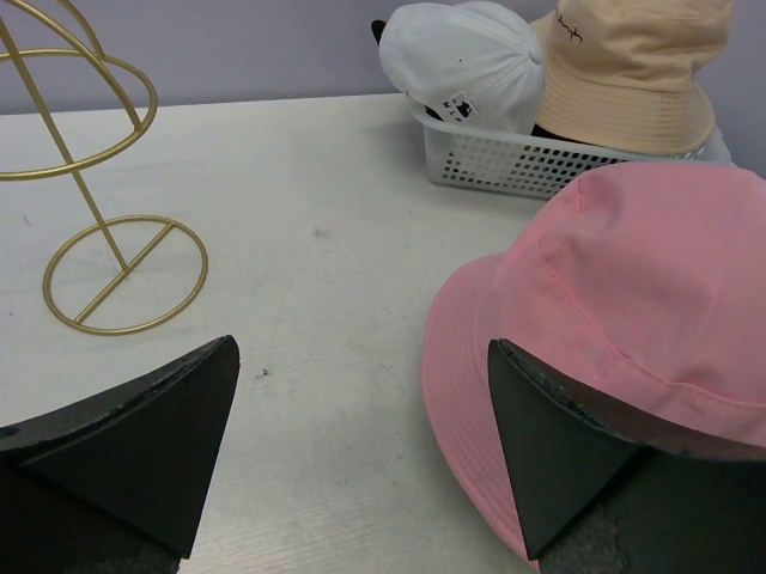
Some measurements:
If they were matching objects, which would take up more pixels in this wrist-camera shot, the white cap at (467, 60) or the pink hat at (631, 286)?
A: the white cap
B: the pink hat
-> B
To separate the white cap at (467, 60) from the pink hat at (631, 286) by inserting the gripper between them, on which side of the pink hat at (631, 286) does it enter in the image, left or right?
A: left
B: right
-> A
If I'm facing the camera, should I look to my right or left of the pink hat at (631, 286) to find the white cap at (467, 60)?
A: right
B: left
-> A
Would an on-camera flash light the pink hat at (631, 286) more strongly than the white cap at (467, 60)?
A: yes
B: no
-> A
